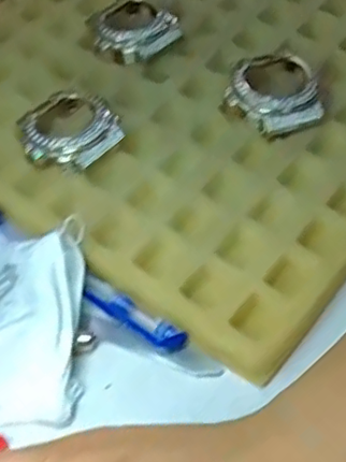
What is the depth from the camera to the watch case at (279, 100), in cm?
31.6
